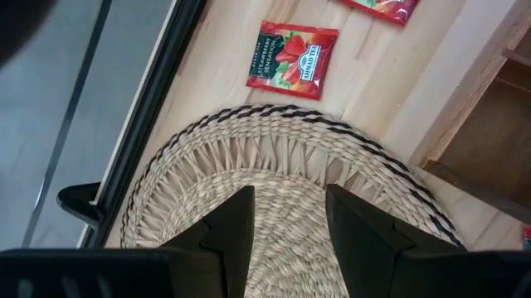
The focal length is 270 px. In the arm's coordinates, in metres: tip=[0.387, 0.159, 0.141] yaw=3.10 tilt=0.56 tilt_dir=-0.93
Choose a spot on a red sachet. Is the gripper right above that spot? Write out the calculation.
Red sachet: pixel (294, 46)
Spot straight below the gripper: (336, 183)
Offset right in the picture ~ -0.033 m
Offset up in the picture ~ 0.126 m
Picture right, in the arm's axes = (cos(yaw), sin(yaw)) = (cos(3.10), sin(3.10)) = (-0.999, 0.042)
Picture up, in the arm's axes = (-sin(yaw), cos(yaw)) = (-0.042, -0.999)
Move = offset right * picture right + offset up * picture up = -0.033 * (-0.999, 0.042) + 0.126 * (-0.042, -0.999) = (0.028, -0.127) m
New position = tip + move = (0.387, 0.159) + (0.028, -0.127) = (0.415, 0.032) m
Distance to move = sqrt(0.028**2 + (-0.127)**2) = 0.130 m
Lined up (within 0.02 m)? 0.130 >= 0.02, so no
